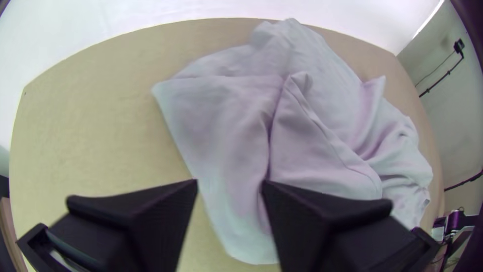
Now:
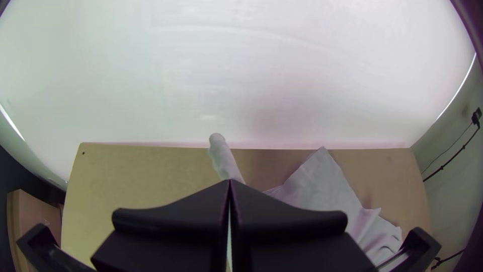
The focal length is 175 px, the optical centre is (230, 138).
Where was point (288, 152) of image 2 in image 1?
[248, 18]
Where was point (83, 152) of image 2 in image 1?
[25, 93]
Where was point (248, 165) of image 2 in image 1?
[198, 29]
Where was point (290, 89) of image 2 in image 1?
out of view
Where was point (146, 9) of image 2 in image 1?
out of view
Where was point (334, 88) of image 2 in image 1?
out of view
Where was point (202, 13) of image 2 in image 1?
out of view
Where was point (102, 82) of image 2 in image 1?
out of view
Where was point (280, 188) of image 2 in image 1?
[246, 46]
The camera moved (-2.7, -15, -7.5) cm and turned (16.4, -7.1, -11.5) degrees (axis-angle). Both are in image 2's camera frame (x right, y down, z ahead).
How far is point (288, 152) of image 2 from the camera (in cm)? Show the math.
Match in image 1: (248, 18)
Lens distortion: too large to triangulate
Depth ≈ 36.5 cm
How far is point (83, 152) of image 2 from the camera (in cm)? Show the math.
Match in image 1: (25, 93)
Lens distortion: too large to triangulate
Depth ≈ 28.7 cm
